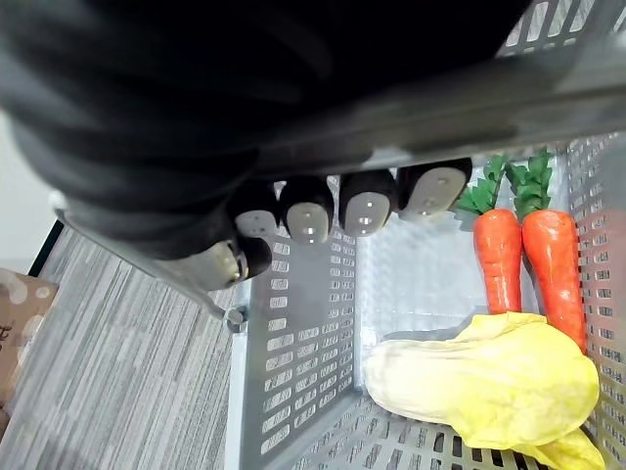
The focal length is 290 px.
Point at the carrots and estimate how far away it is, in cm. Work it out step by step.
Position in the image: (499, 255)
Opposite edges: (498, 209), (498, 312)
Span in the image = 312 - 209 = 103 px
True span: about 10.1 cm
Depth = focal length * true span / span in the image = 290 * 10.1 / 103 = 28.4 cm
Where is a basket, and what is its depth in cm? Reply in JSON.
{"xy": [302, 322], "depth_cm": 24.4}
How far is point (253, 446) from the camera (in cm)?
19.4
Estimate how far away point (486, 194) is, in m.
0.306
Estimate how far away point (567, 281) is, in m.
0.256
